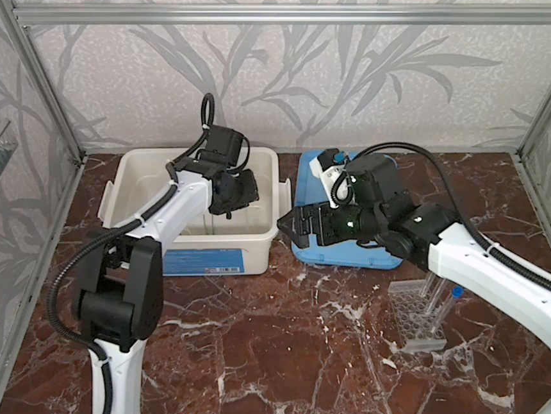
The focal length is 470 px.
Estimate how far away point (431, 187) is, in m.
1.17
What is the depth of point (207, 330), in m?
0.93
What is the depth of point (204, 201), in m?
0.71
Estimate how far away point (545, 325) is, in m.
0.48
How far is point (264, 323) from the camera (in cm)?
93.8
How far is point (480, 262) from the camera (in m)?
0.54
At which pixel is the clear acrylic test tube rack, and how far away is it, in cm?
(409, 300), 94.0 cm
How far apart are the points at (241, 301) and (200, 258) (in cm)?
12.7
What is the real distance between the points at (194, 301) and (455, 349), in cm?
52.2
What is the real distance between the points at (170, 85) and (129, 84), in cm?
9.6
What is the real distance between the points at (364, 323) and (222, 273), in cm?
30.8
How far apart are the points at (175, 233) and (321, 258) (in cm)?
44.9
